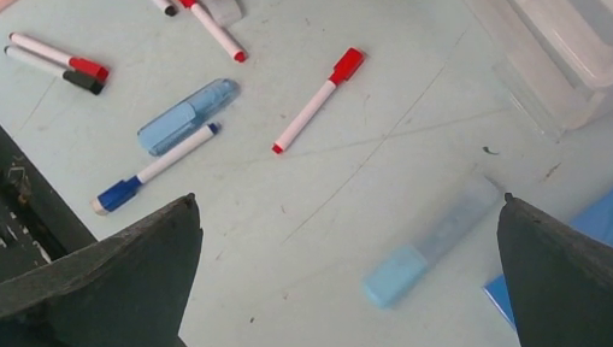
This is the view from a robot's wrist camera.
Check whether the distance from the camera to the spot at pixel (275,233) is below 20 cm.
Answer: nope
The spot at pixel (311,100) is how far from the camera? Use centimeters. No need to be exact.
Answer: 41
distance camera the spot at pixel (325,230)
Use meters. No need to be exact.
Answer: 0.38
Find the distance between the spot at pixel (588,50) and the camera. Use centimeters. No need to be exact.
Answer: 31
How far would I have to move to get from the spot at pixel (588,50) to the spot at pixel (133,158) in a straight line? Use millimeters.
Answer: 345
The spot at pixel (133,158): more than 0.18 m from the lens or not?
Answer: yep
